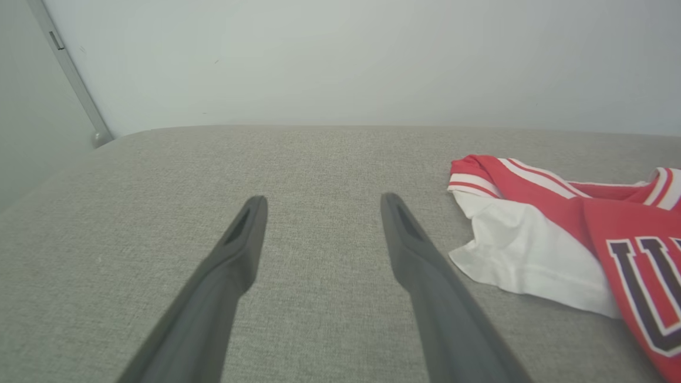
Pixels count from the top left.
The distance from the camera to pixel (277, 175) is 0.284 meters.
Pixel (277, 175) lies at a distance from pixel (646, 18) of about 0.634 meters.
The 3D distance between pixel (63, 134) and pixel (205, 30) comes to 0.403 meters.
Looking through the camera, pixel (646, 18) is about 0.423 meters away.
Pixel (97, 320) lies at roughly 0.172 meters from the camera.
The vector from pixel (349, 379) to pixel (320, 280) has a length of 0.059 meters.
